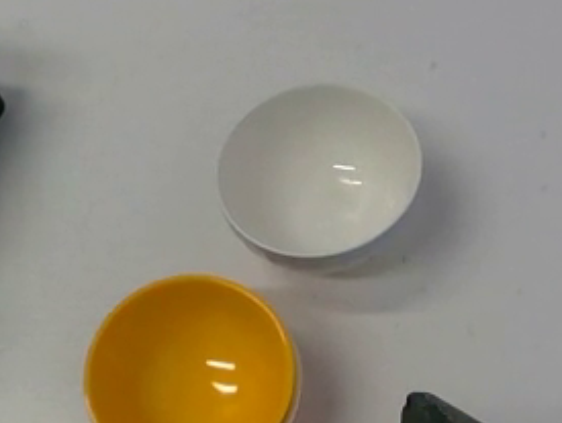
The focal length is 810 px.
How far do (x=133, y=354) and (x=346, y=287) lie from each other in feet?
0.46

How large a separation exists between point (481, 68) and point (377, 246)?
18.2cm

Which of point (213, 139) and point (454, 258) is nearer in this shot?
point (454, 258)

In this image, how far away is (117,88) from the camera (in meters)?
0.60

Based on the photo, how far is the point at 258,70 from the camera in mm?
595

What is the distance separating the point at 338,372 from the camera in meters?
0.48

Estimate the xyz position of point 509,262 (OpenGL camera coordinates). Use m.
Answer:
(0.138, -0.032, -0.504)

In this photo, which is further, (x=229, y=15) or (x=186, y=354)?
(x=229, y=15)

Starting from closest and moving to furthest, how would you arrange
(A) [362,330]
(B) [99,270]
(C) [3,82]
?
(A) [362,330] < (B) [99,270] < (C) [3,82]

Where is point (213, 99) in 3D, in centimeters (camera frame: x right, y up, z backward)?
(-4.9, 7.9, -58.6)

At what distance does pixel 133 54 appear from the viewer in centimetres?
61.4

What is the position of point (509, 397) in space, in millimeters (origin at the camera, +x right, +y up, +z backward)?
(129, -106, -462)

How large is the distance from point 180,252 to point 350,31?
0.681ft

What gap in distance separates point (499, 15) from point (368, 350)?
0.27 m

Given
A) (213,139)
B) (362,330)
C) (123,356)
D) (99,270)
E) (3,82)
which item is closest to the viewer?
(123,356)

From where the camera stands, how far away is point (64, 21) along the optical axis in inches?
25.14

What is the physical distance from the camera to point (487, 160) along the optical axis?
0.54m

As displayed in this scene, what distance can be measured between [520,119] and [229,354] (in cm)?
25.4

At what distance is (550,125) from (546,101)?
20 millimetres

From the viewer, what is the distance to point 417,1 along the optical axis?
0.61 m

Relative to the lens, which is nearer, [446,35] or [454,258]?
[454,258]

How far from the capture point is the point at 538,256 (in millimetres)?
505

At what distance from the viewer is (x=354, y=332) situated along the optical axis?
489 millimetres
